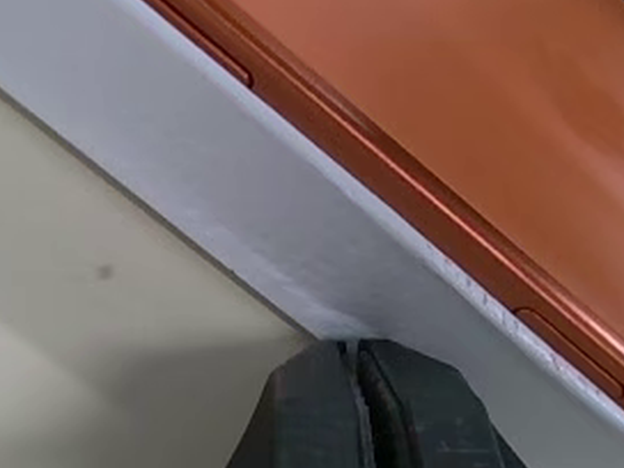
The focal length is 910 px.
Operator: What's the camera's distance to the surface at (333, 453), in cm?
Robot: 7.0 cm
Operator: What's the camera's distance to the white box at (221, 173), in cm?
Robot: 9.1 cm
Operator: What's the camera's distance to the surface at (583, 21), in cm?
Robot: 14.0 cm
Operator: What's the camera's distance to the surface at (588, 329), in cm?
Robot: 9.9 cm
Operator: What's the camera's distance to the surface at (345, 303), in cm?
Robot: 9.6 cm
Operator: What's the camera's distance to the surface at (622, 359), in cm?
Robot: 10.0 cm
